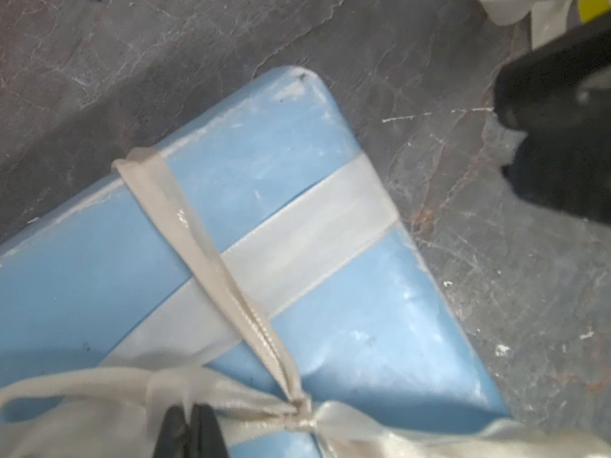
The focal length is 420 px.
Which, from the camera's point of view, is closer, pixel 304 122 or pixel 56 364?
pixel 56 364

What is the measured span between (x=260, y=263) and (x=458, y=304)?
0.14 meters

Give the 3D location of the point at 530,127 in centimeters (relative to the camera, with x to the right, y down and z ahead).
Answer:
(4.9, -2.3, 11.3)

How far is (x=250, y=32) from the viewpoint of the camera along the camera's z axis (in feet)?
0.64

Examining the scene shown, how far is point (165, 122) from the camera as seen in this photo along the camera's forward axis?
18.2 cm

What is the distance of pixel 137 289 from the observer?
0.338 ft

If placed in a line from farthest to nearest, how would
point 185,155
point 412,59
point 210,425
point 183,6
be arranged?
point 412,59
point 183,6
point 185,155
point 210,425

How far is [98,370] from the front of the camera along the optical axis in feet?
0.30

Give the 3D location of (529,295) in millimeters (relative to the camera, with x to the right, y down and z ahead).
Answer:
(96, 27, 231)

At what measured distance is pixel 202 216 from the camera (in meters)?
0.11

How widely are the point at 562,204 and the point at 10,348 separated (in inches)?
5.03

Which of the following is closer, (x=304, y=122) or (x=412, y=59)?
(x=304, y=122)

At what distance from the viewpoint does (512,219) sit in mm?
230

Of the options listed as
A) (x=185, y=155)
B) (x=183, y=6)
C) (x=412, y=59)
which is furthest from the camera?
(x=412, y=59)

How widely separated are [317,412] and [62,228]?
7.8 centimetres

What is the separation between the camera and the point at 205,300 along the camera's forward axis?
4.22 inches

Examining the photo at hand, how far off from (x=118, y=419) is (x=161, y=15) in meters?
0.17

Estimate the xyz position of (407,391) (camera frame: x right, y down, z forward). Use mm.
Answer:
(24, 39, 125)

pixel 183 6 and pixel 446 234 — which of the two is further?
pixel 446 234

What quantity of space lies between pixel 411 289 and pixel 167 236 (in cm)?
6.6

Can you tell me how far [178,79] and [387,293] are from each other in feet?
0.42

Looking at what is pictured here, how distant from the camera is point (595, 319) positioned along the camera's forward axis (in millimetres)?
239

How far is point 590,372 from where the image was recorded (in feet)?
0.78
